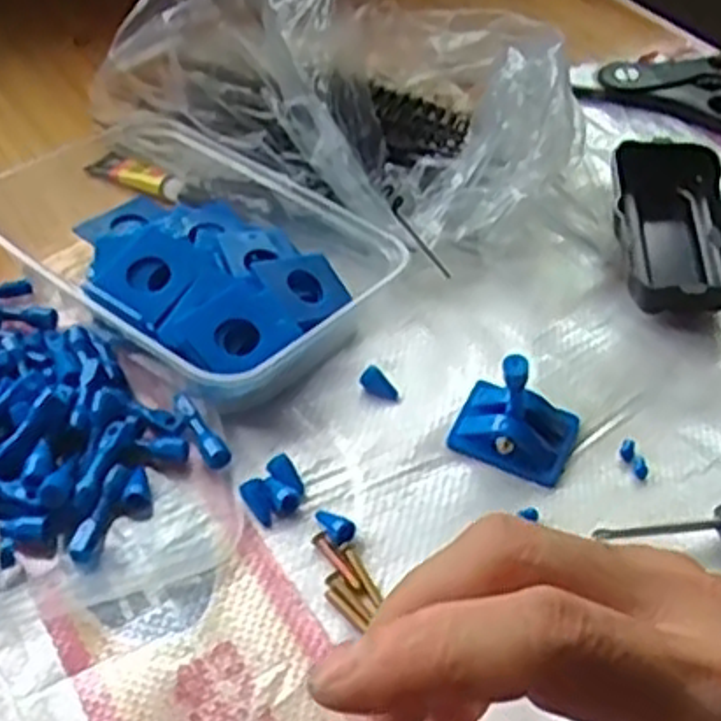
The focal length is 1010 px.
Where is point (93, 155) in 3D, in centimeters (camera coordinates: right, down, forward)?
(-14.0, -10.8, 54.1)

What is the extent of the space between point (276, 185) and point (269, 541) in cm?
17.5

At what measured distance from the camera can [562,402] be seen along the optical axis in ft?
1.347

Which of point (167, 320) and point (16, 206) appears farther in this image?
point (16, 206)

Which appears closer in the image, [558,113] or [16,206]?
[558,113]

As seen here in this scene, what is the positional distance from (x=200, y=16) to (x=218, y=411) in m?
0.236

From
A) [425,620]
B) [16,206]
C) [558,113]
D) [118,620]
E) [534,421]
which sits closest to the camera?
[425,620]

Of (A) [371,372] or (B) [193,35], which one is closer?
(A) [371,372]

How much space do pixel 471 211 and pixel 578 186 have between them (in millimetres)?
78

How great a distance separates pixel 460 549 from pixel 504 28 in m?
0.363

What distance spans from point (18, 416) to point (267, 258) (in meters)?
0.125

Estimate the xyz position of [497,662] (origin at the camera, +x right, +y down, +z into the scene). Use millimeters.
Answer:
(25, 54, 182)

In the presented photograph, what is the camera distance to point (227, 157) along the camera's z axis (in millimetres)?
477

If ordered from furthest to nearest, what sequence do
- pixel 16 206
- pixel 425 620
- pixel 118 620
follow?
1. pixel 16 206
2. pixel 118 620
3. pixel 425 620

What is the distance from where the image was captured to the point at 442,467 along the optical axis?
38.2 centimetres

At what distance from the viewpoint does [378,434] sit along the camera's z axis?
399mm

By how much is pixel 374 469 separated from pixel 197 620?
85 millimetres

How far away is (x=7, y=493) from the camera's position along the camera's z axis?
36.1cm

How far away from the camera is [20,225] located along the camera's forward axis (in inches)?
19.95

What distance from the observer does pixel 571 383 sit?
1.353 feet

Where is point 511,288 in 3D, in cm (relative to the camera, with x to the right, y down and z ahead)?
(7.0, -3.3, 46.2)

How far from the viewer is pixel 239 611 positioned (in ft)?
1.127

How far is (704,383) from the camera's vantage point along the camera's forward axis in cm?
42.0
